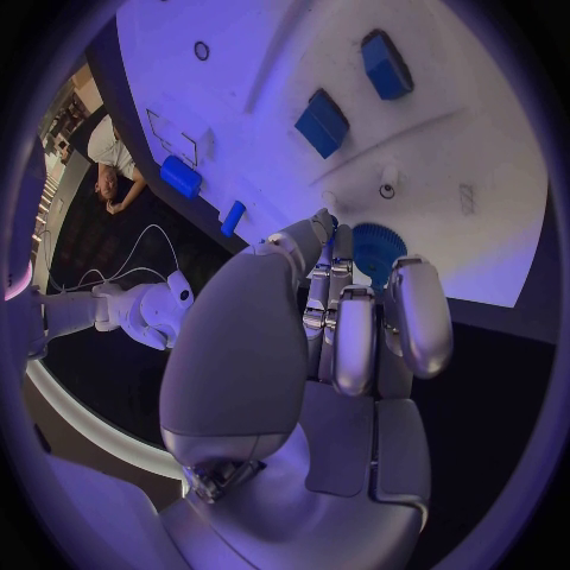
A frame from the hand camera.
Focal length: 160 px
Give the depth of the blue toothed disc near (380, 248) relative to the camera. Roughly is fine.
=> around 13 centimeters
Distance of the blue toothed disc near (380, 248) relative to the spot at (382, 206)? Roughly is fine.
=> around 3 centimeters
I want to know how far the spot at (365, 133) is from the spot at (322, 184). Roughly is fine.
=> around 6 centimeters
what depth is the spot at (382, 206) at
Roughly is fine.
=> around 10 centimeters
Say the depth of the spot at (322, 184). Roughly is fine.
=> around 12 centimeters
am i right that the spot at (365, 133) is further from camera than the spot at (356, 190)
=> no
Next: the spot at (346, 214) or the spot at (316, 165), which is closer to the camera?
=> the spot at (316, 165)
